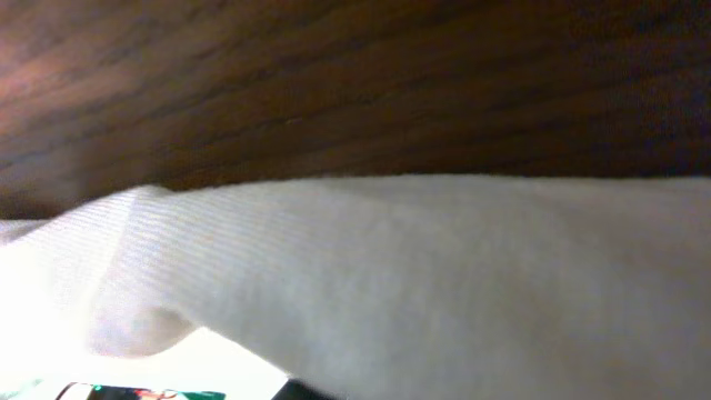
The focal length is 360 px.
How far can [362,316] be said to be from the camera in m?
0.072

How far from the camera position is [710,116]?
47 mm

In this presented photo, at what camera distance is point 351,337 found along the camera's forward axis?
70mm

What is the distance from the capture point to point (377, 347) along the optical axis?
66 mm
